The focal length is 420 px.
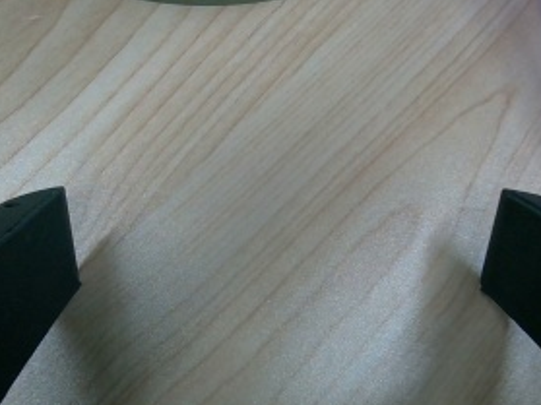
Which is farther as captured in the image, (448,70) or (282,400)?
(448,70)

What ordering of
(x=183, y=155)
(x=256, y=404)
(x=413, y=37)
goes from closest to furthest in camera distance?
(x=256, y=404) → (x=183, y=155) → (x=413, y=37)

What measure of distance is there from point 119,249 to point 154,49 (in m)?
0.061

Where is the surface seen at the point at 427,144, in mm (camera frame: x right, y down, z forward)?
(41, -15, 113)

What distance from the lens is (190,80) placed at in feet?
0.382

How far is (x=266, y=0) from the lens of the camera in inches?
5.14

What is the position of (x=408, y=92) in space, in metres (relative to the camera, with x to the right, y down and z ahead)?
(0.038, -0.031, 0.119)

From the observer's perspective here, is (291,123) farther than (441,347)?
Yes

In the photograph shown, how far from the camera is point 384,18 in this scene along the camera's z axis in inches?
5.14

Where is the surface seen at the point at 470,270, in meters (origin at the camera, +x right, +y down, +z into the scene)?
(0.046, 0.016, 0.100)

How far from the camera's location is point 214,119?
112 millimetres

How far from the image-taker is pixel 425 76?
0.122m

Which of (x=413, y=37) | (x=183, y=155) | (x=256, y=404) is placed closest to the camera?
(x=256, y=404)

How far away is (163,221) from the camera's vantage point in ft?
0.325

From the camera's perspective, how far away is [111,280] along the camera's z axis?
0.305ft

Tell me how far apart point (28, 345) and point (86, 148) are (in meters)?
0.055

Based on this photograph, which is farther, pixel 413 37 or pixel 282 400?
pixel 413 37

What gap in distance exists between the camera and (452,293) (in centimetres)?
9.7

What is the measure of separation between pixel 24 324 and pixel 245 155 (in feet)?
0.206

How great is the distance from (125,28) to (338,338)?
0.345ft

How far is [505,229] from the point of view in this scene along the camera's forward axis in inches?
3.25

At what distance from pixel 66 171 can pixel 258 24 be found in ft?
0.232

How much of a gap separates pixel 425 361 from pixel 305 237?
36 mm
